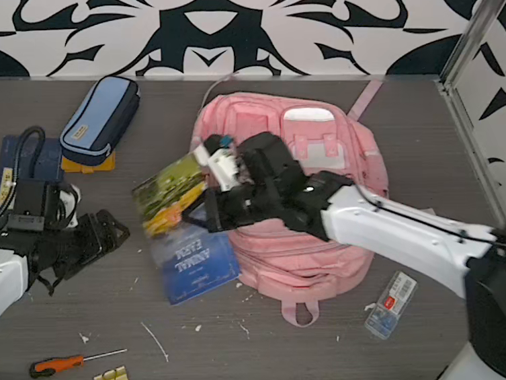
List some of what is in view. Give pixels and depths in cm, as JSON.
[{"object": "orange handled screwdriver", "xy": [41, 368], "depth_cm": 80.3}]
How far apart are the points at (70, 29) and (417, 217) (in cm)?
87.7
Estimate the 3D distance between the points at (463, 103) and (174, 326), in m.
0.90
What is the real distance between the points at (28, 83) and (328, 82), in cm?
74.0
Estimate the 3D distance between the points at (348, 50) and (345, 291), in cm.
60.5
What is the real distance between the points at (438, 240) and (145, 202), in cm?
49.3
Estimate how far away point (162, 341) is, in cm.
85.0
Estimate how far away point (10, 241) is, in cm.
63.3
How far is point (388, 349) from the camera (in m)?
0.84
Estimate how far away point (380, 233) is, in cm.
56.6
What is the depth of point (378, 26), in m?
1.18
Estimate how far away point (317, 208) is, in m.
0.62
